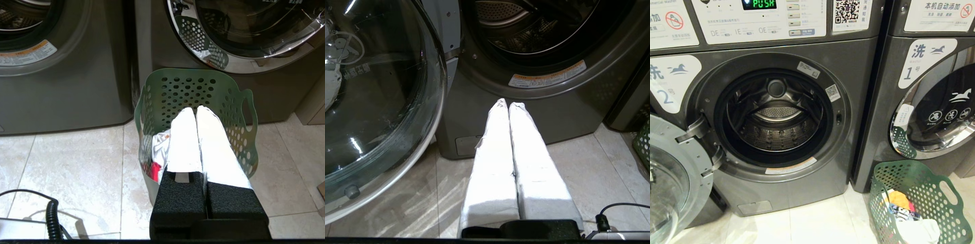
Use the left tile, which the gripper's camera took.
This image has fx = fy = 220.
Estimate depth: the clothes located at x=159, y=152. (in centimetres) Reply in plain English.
The clothes located at x=159, y=152 sits 71.2 cm from the camera.

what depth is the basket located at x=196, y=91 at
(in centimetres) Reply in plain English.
Relative to the camera, the basket located at x=196, y=91 sits at a depth of 74.0 cm.

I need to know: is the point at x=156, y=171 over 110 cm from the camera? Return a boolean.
false

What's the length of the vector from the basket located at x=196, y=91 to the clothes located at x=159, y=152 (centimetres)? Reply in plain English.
Between the basket located at x=196, y=91 and the clothes located at x=159, y=152, the distance is 24.1 cm.

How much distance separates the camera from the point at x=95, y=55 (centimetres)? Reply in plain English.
The camera sees the point at x=95, y=55 at a depth of 65.6 cm.

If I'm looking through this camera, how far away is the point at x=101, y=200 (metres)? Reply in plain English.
The camera is separated from the point at x=101, y=200 by 0.721 m.

